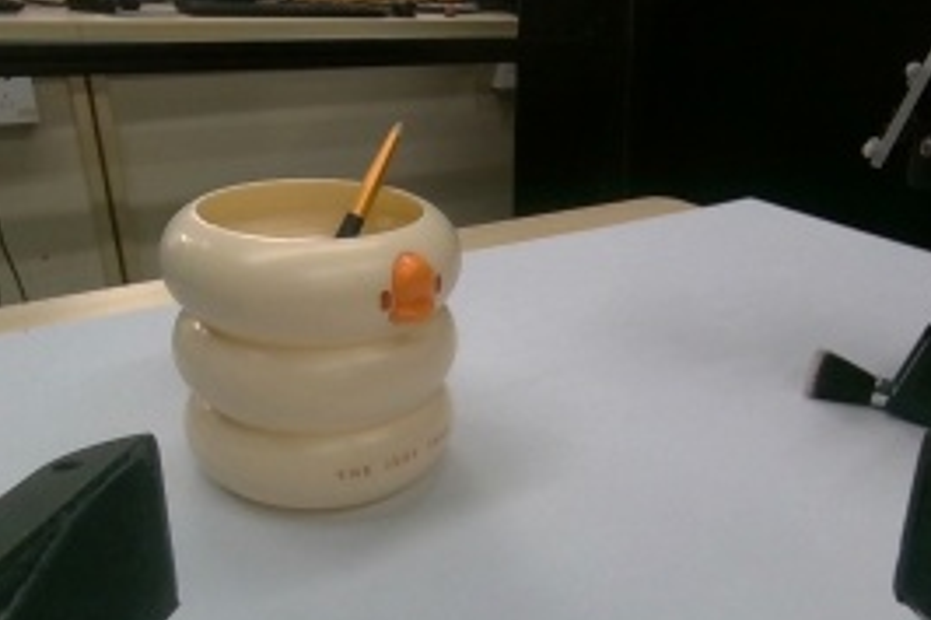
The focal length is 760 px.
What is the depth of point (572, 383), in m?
0.369
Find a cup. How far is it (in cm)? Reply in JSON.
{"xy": [316, 341], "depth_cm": 23.7}
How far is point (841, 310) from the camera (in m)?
0.466
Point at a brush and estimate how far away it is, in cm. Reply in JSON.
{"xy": [841, 383], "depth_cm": 36.1}
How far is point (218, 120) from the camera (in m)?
1.461
